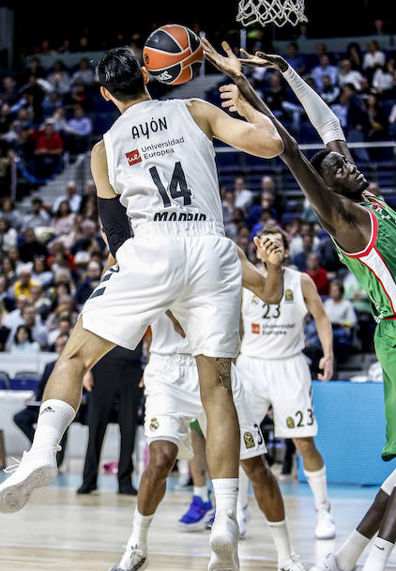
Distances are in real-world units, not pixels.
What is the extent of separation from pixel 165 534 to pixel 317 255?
727cm

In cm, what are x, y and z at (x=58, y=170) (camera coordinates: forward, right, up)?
(1943, -252, 208)

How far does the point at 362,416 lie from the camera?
1126 centimetres

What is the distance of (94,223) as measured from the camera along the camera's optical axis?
58.9ft

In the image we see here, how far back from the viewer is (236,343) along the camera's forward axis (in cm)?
485

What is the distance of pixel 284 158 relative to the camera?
511cm

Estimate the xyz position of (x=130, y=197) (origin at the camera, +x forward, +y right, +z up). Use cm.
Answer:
(483, -30, 39)

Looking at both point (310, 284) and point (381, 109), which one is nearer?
point (310, 284)

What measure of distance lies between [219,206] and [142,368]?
22.8 feet

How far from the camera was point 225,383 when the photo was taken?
4.75 meters

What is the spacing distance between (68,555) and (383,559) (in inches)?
122

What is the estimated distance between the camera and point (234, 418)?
4777mm

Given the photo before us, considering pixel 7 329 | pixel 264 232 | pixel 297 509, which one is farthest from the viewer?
pixel 7 329

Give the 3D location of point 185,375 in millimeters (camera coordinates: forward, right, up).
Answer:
(7154, -84, -595)

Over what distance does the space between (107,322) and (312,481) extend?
431 centimetres

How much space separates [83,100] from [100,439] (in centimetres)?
1084

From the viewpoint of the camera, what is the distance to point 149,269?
4.62 metres

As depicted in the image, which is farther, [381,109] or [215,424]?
[381,109]

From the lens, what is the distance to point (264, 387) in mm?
8789

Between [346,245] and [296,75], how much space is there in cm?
99

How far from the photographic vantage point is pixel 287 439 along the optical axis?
40.6 feet

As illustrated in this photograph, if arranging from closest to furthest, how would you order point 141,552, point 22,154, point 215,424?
1. point 215,424
2. point 141,552
3. point 22,154
